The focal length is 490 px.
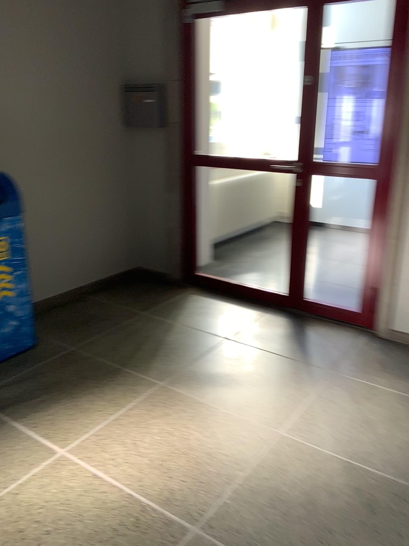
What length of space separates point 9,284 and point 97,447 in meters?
1.17

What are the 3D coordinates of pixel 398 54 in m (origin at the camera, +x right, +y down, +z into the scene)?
(1.12, -1.26, 2.81)

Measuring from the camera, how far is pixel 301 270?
3.65 meters

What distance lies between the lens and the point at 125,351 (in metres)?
3.05

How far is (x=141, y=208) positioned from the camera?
14.0 ft

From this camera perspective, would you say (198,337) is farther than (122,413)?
Yes

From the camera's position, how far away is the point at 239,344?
10.4 feet

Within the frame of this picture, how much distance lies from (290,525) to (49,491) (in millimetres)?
939

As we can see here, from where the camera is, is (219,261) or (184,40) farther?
(219,261)

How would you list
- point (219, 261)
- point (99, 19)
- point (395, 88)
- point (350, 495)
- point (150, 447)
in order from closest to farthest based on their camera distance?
1. point (350, 495)
2. point (150, 447)
3. point (395, 88)
4. point (99, 19)
5. point (219, 261)

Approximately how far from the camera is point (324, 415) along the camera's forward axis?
7.96 feet

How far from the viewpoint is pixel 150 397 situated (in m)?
2.57

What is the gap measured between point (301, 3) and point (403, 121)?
1008mm

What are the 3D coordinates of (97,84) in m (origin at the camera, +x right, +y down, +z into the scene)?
(-0.82, -1.44, 3.72)

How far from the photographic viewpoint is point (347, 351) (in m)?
3.08

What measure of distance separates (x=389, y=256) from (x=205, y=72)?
215 cm

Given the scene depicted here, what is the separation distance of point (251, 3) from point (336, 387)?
2.53m

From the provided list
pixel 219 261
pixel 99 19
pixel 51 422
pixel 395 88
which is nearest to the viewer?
pixel 51 422

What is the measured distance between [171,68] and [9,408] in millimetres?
2704

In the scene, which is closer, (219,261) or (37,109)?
(37,109)

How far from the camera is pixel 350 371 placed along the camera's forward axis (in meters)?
2.83

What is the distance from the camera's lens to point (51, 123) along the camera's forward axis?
345 centimetres

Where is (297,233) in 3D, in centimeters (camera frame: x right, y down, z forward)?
(67, -28, 350)
